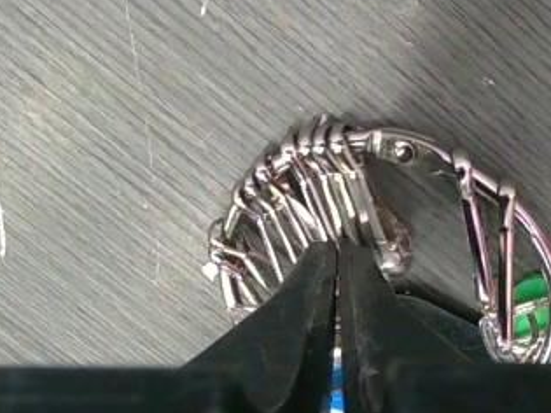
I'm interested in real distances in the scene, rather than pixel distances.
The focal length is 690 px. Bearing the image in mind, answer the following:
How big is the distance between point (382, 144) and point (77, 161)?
8.4 centimetres

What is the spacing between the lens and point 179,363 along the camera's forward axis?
213 mm

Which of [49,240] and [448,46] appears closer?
[448,46]

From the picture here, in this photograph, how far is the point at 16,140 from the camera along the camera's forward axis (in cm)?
18.7

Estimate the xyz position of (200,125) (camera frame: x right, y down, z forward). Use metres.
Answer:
(-0.017, -0.019, 0.163)

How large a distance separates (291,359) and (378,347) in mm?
11

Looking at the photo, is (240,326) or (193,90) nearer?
(240,326)

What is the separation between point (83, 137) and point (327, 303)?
0.307 feet

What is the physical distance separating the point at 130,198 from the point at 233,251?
0.03 m

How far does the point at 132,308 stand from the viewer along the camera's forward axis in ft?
0.68

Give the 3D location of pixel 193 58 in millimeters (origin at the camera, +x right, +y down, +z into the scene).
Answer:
(-18, -33, 154)

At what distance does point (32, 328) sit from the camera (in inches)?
9.07

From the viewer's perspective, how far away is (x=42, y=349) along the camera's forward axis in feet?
0.77

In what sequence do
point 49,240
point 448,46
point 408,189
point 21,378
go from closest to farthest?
1. point 21,378
2. point 448,46
3. point 408,189
4. point 49,240

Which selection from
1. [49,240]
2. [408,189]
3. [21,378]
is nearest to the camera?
[21,378]

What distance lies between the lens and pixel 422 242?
0.16 m

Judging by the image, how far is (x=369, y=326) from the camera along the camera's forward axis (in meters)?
0.10

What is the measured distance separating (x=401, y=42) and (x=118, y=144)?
3.07 inches

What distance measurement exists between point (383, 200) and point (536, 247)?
0.04 m

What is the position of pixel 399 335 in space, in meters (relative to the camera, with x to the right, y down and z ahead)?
(0.017, 0.017, 0.092)

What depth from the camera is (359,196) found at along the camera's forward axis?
0.498 feet

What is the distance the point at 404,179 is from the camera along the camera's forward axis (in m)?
0.15

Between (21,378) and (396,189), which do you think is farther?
(396,189)
